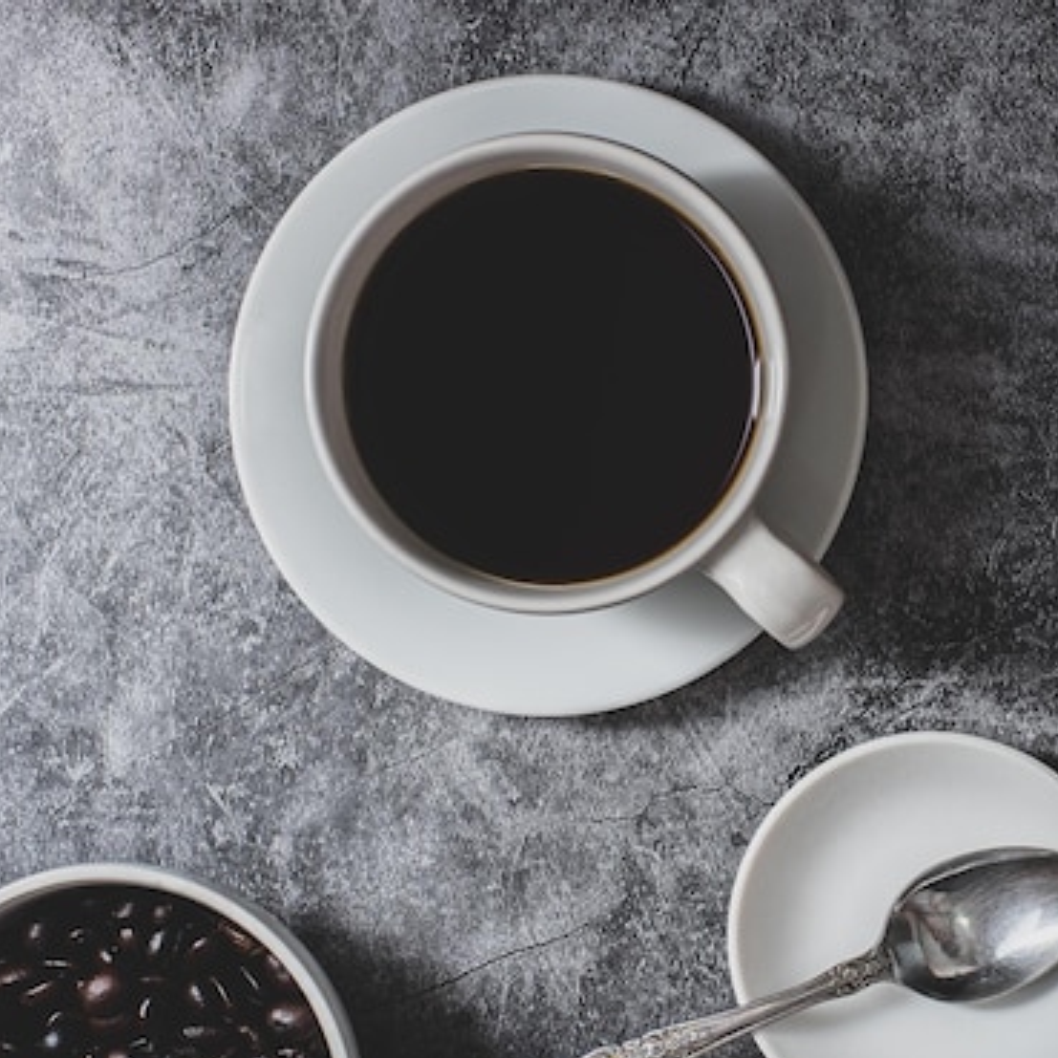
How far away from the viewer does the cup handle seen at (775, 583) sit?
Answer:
656 millimetres
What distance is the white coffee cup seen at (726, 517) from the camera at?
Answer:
661 millimetres
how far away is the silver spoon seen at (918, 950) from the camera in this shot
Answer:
741 millimetres
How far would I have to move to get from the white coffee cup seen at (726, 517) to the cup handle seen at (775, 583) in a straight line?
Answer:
18 millimetres
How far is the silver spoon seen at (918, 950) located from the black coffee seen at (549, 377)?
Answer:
165 millimetres
